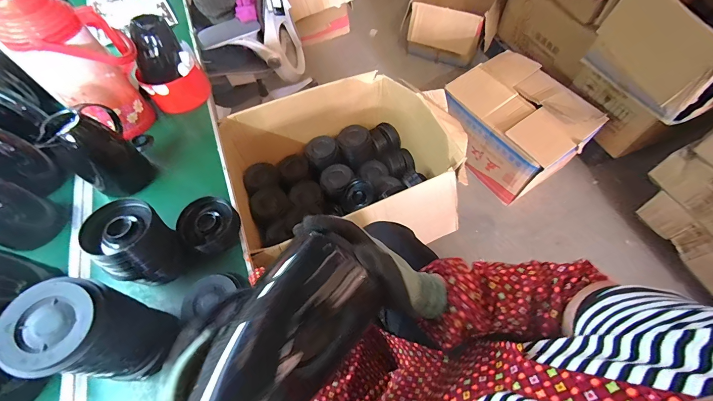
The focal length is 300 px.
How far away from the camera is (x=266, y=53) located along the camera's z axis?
50.83 inches

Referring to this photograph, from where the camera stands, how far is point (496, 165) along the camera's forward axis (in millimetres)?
1464

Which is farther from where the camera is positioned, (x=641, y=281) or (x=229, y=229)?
(x=641, y=281)

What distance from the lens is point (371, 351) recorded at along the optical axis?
56.9cm

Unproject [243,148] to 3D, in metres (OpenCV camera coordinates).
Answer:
(-0.393, -0.179, 1.055)

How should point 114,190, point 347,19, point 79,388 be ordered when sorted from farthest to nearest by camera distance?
point 347,19 → point 114,190 → point 79,388

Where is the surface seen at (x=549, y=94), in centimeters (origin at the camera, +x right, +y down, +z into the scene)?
(89.0, -49.1, 140.7)

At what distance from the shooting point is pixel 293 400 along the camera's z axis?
0.337 meters

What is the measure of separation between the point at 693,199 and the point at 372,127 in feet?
4.031

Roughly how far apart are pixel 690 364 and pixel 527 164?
123.1cm

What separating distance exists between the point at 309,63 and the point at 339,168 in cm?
145.4

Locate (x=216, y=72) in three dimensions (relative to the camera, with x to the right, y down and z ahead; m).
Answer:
(-0.649, -0.592, 1.409)

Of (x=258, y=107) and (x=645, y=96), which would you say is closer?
(x=258, y=107)

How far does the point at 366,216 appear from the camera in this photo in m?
0.778

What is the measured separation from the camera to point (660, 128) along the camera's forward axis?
1.247m

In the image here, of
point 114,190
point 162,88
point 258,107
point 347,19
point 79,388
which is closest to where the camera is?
point 79,388

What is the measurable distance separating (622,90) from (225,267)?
160.8 cm

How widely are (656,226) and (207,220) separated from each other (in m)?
1.727

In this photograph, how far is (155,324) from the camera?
0.574 metres

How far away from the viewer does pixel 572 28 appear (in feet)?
5.152

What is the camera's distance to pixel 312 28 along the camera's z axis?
2.196 m

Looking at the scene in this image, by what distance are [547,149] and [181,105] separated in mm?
1408

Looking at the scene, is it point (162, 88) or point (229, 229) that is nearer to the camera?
point (229, 229)
